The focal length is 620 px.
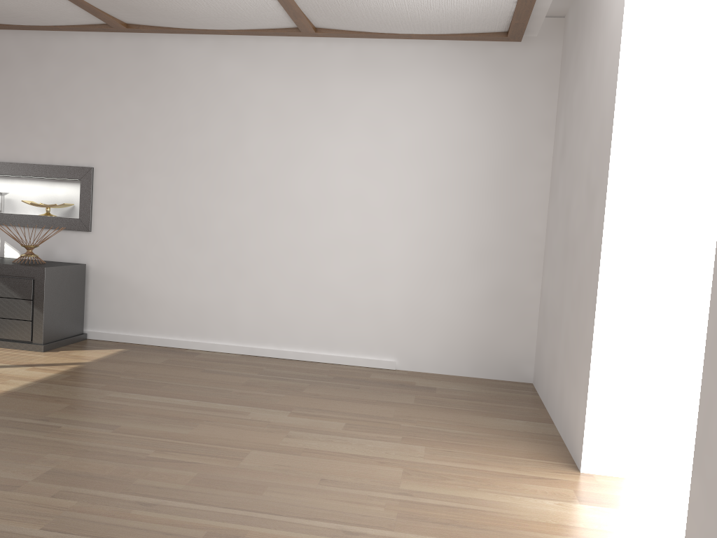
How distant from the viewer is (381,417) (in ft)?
11.3

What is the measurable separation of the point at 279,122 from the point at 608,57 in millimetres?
2502

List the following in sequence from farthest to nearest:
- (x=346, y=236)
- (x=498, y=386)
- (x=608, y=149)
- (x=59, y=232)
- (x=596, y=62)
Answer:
(x=59, y=232) → (x=346, y=236) → (x=498, y=386) → (x=596, y=62) → (x=608, y=149)

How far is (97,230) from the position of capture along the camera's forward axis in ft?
16.2

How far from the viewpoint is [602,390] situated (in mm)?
2794

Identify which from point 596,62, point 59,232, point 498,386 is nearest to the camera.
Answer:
point 596,62

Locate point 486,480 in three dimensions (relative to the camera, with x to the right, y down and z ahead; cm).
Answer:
(55, 91, 267)

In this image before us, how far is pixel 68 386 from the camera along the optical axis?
3636 millimetres

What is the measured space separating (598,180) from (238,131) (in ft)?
9.17

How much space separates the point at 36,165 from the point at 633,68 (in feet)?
14.4

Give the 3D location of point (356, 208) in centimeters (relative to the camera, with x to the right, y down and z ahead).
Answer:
(-1, -45, 463)

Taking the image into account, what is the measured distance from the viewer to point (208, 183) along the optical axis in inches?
188

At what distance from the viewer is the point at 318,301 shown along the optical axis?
4711 millimetres

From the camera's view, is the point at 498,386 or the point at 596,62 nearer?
the point at 596,62

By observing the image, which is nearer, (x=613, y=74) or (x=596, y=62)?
(x=613, y=74)

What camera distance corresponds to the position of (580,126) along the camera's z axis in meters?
3.45

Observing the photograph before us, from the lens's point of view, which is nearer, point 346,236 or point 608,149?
point 608,149

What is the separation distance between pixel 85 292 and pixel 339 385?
234 centimetres

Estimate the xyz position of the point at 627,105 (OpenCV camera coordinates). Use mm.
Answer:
(1172, -713, 2710)

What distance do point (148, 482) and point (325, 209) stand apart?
264 cm

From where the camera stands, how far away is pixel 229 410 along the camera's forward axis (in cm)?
338

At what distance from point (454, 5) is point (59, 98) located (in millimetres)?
3235

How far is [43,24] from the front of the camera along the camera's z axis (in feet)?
15.0
